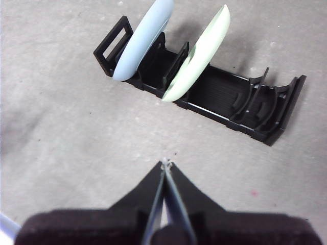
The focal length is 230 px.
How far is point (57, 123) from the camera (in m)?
0.515
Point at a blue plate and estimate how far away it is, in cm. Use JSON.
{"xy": [143, 38], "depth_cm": 38.3}
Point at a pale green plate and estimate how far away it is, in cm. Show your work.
Pixel: (199, 53)
Edge pixels: (170, 101), (228, 12)
Size in the image = sqrt((228 - 170)**2 + (101 - 12)**2) = 106 px
Actual size ~ 16.4 cm
Depth = focal length * actual size / size in the image = 230 * 16.4 / 106 = 35.6 cm
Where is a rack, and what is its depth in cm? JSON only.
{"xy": [219, 102], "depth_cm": 48.2}
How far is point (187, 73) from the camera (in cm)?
34.7
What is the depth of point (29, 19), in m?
0.668
